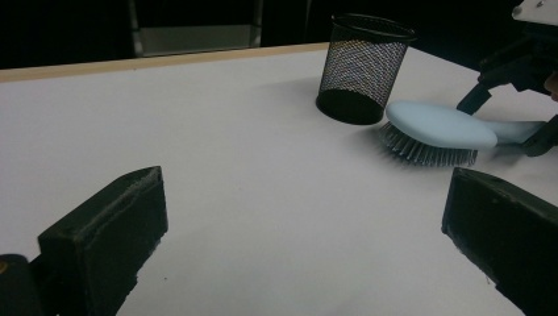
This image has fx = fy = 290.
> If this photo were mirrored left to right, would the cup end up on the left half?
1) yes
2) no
1
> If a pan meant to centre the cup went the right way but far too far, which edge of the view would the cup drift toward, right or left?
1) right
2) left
2
